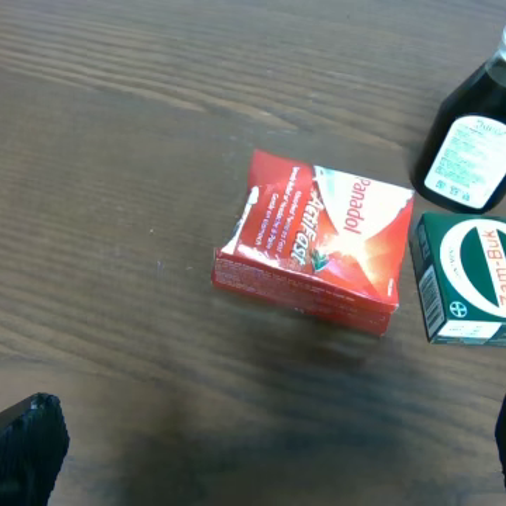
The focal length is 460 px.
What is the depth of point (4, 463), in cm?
8.0
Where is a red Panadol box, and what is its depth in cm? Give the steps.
Position in the image: (312, 253)
Endpoints: (242, 216), (400, 264)
Apparent span = √((400 − 242)² + (264 − 216)²) = 165 px
Physical span ≈ 7.6 cm
Distance from the camera = focal length × physical span / apparent span = 460 × 7.6 / 165 = 21.2 cm
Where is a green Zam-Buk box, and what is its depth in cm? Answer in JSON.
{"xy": [494, 290], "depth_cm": 21.1}
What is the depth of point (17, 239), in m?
0.234
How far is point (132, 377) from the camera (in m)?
0.199
